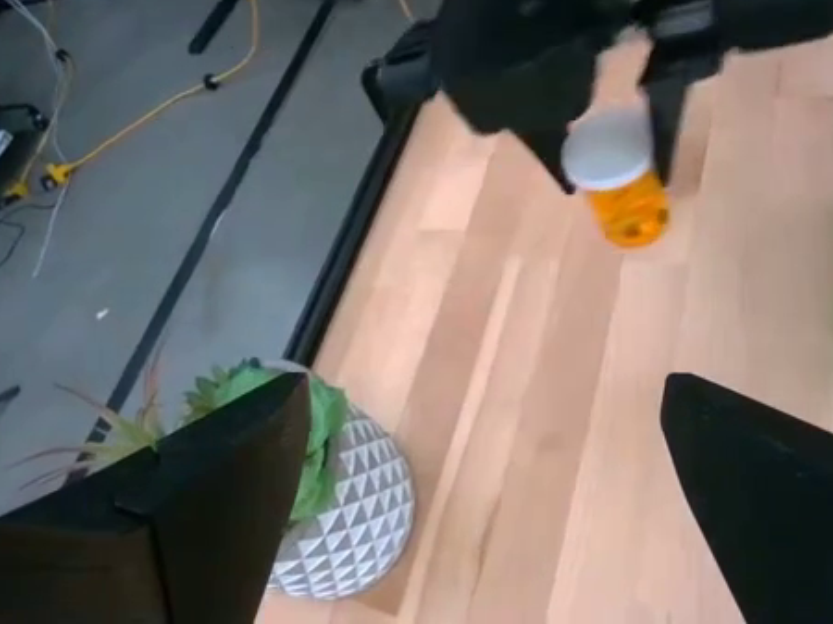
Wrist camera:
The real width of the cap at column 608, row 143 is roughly 1.6 inches.
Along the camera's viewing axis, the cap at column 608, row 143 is 11.3 inches out.
